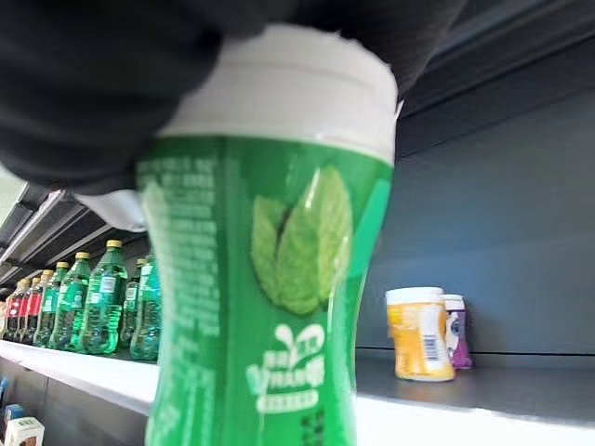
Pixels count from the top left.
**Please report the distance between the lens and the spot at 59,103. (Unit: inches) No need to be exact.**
2 in

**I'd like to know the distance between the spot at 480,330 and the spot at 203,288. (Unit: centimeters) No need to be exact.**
47 cm

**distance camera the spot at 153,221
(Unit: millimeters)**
58 mm

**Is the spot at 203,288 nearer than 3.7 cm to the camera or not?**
no

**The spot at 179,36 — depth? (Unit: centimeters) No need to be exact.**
4 cm

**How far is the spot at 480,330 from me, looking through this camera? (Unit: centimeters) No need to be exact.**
41 cm

